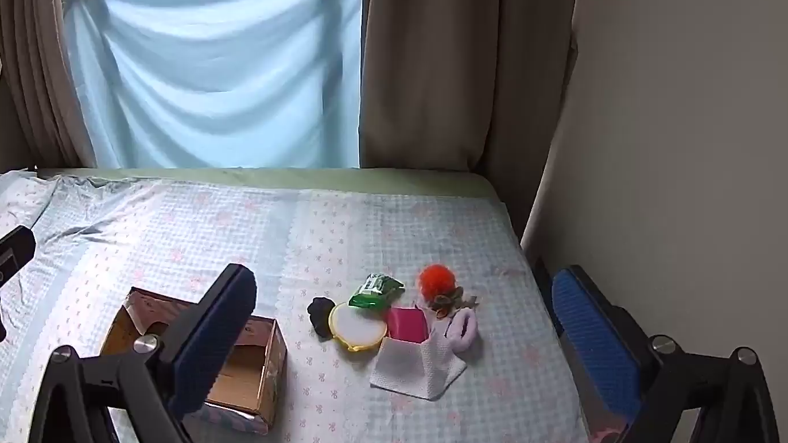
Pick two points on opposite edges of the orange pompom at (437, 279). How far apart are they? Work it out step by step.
Real span ≈ 7.3 cm
Edge pixels: (419, 286), (454, 274)
Apparent span = √((454 - 419)² + (286 - 274)²) = 37 px
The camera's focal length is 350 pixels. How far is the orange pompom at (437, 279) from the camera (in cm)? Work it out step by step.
Distance = focal length · real span / apparent span = 350 · 7.3 / 37 = 69.1 cm
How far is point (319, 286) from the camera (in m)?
0.691
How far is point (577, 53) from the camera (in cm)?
81.0
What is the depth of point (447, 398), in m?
0.497
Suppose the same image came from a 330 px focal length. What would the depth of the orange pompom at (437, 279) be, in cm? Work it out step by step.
Distance = focal length · real span / apparent span = 330 · 7.3 / 37 = 65.1 cm
